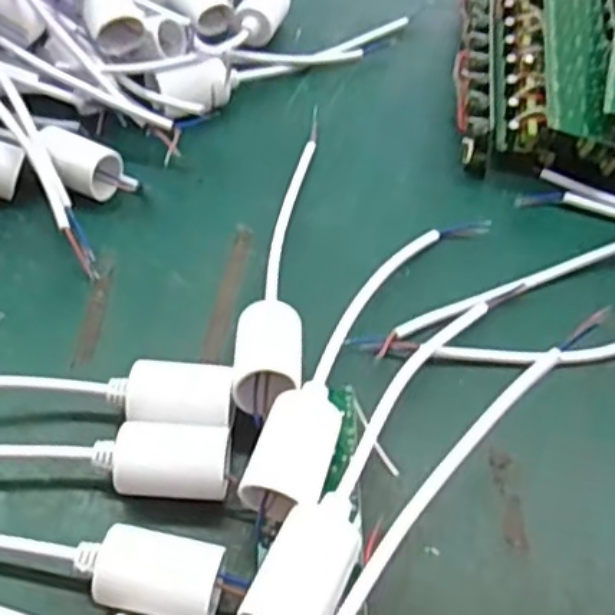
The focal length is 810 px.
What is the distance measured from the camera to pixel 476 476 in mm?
343

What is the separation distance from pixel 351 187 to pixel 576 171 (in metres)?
0.13

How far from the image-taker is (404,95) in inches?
19.68

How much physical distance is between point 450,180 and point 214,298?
0.16m

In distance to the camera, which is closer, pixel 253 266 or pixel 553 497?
pixel 553 497

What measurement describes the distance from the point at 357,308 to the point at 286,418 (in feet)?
0.23

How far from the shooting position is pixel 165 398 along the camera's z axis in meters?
0.33

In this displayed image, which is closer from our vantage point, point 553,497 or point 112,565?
point 112,565

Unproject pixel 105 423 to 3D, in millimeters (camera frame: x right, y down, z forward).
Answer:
(-85, 49, 340)

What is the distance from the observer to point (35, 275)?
40.0cm

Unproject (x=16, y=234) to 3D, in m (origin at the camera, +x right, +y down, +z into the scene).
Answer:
(-0.152, -0.038, 0.417)

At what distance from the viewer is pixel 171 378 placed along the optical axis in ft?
1.10

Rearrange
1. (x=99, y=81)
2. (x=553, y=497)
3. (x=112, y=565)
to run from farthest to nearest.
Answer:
(x=99, y=81) → (x=553, y=497) → (x=112, y=565)

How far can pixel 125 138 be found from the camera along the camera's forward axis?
0.46 meters

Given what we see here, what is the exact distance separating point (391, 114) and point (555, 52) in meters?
0.10

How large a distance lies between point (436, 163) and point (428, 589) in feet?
0.81

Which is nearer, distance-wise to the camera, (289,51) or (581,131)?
(581,131)

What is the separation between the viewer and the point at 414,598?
12.31 inches

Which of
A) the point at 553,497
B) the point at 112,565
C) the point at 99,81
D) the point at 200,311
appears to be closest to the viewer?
the point at 112,565

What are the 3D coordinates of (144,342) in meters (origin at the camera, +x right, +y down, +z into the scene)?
(-0.077, 0.017, 0.380)

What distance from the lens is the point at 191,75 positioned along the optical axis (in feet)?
1.51

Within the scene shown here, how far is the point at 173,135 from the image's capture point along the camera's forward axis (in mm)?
430
